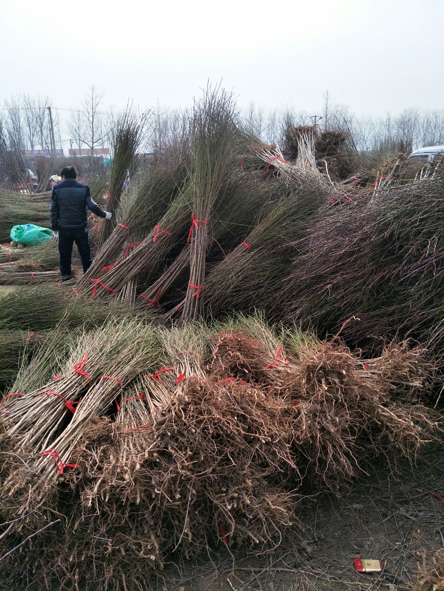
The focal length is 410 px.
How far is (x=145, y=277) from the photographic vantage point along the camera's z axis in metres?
4.14

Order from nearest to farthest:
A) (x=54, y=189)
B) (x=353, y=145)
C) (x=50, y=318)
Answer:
(x=50, y=318) → (x=54, y=189) → (x=353, y=145)

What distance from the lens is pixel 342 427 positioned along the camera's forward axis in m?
2.10

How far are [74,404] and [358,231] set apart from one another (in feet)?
7.68

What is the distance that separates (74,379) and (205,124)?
95.4 inches

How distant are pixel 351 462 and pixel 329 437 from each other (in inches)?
16.7

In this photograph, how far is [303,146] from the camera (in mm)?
6035

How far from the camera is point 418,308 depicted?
9.12ft

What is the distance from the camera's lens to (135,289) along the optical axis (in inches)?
159

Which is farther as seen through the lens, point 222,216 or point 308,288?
point 222,216

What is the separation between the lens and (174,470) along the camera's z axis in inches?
70.9

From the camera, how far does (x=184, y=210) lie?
3908mm

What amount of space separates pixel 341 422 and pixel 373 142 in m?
16.5

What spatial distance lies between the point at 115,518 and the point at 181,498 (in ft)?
0.97

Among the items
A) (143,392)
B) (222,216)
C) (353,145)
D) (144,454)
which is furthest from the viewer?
(353,145)

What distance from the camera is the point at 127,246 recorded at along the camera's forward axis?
432 centimetres

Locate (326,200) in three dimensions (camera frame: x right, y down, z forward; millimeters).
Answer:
(1053, -952, 4145)

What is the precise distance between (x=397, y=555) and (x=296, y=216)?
2.79 m

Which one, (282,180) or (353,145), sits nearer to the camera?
(282,180)

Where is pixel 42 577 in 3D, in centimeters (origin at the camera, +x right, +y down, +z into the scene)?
(-76, 120, 176)

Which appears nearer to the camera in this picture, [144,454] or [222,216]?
[144,454]

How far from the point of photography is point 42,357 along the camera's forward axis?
2758 mm

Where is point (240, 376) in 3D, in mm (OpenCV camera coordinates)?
(109, 487, 2480)
